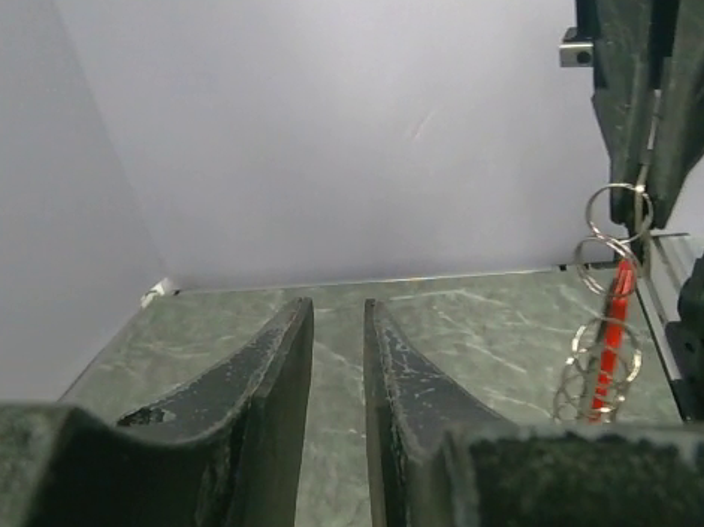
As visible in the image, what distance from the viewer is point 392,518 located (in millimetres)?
54

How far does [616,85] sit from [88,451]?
183 millimetres

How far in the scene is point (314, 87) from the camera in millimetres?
767

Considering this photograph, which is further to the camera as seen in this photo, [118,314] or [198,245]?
[198,245]

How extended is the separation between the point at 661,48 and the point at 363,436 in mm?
499

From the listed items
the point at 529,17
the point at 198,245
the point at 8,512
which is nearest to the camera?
the point at 8,512

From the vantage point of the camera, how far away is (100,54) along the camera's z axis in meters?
0.800

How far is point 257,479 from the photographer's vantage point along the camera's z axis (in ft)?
0.236

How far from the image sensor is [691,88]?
0.542 feet

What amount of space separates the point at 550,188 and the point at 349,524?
19.61 inches

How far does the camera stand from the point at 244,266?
3.123 ft

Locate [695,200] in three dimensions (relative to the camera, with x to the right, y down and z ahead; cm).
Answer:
(44.9, -8.2, 75.0)

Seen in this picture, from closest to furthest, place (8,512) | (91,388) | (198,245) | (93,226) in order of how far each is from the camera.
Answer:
1. (8,512)
2. (91,388)
3. (93,226)
4. (198,245)

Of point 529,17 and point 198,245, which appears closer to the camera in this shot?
point 529,17

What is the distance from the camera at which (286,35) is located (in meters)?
0.736

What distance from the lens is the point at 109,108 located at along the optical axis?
84.3cm

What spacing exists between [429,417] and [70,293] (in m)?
0.818

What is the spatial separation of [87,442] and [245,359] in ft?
0.214

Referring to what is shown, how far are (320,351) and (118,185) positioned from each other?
0.419 m

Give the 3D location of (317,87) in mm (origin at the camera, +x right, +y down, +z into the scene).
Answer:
(-45, -233, 766)

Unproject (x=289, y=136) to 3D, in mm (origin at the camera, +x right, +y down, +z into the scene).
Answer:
(-87, -177, 812)

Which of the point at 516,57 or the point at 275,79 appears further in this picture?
the point at 275,79

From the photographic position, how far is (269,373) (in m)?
0.094
